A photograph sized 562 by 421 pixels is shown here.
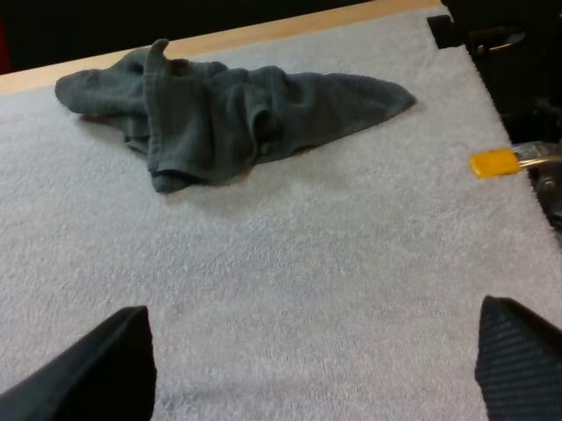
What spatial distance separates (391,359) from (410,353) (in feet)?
0.043

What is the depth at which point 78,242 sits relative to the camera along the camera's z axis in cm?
49.5

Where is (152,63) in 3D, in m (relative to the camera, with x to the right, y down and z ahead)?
(-0.130, -0.150, 0.520)

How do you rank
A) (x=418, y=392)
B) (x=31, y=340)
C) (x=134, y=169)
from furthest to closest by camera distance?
(x=134, y=169), (x=31, y=340), (x=418, y=392)

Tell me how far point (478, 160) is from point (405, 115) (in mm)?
97

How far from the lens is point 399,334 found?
0.361 metres

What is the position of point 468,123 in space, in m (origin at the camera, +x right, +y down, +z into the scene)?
(0.172, -0.091, 0.512)

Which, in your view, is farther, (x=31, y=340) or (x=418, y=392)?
(x=31, y=340)

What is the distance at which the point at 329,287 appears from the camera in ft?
1.330

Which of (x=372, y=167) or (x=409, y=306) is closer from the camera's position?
(x=409, y=306)

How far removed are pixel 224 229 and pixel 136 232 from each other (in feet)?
0.270

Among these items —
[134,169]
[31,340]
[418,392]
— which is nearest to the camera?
[418,392]

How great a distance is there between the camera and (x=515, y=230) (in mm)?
406

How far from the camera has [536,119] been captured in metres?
0.492

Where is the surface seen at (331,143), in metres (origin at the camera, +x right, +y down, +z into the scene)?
(0.043, -0.074, 0.522)

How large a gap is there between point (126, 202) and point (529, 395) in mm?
473

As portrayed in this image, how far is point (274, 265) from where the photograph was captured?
43.5 centimetres

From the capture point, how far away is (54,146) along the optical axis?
61.2cm

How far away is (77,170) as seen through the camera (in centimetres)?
56.6

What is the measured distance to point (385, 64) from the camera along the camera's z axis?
1.919ft

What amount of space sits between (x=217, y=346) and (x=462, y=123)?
31.2cm

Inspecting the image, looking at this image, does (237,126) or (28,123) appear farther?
(28,123)

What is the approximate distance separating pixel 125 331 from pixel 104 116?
52.3cm
